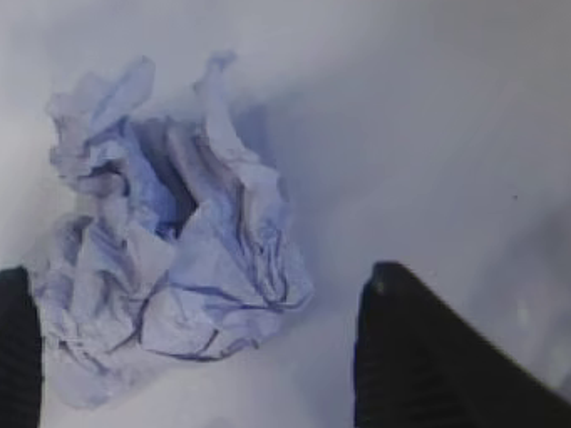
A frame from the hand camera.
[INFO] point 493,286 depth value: 8.4 in
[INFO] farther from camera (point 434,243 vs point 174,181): point 434,243
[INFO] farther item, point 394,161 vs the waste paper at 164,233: point 394,161
